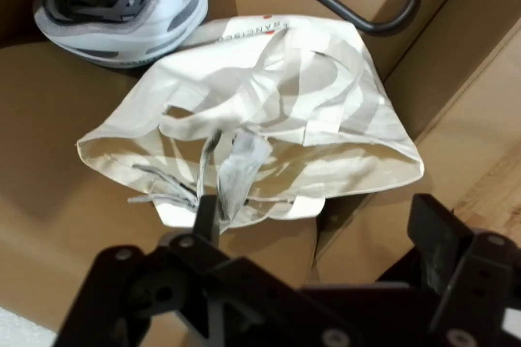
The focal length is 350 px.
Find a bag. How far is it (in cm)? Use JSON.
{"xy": [255, 122], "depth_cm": 37.0}
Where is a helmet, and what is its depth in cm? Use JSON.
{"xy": [120, 33], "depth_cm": 47.2}
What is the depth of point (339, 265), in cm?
49.3
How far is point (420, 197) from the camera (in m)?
0.152
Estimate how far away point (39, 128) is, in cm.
45.9
